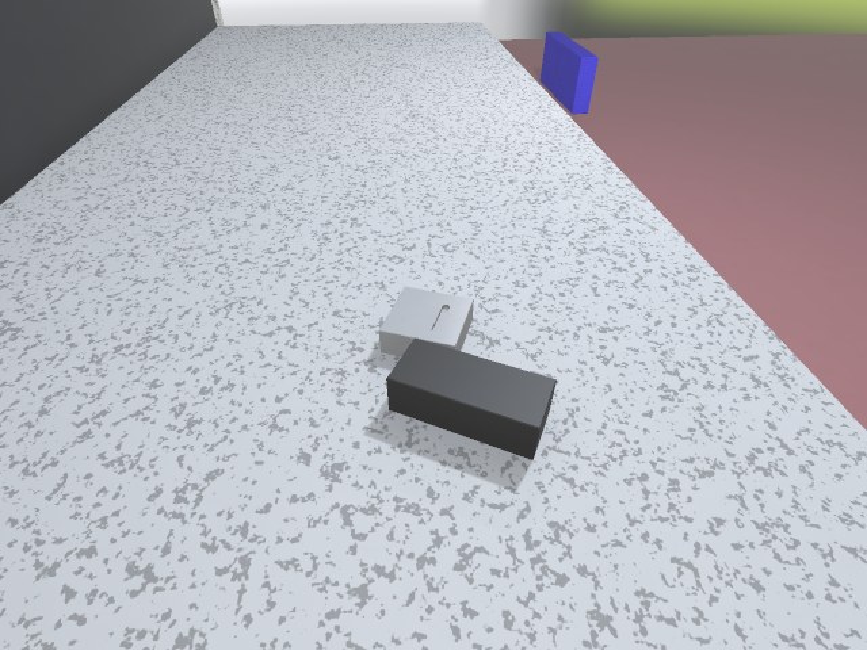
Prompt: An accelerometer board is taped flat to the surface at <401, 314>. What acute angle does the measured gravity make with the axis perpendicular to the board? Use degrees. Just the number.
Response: 0

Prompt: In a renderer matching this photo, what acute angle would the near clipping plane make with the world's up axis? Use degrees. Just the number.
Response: 40

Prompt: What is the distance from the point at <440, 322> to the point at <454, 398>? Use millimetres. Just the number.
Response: 96

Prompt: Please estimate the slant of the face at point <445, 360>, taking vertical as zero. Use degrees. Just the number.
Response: 90

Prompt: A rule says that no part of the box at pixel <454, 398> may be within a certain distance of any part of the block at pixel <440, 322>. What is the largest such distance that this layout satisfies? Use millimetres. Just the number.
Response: 10

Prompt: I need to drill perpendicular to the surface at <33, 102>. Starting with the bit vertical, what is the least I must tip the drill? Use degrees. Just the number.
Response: 90

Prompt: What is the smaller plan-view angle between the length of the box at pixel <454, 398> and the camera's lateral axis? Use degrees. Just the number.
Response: 24

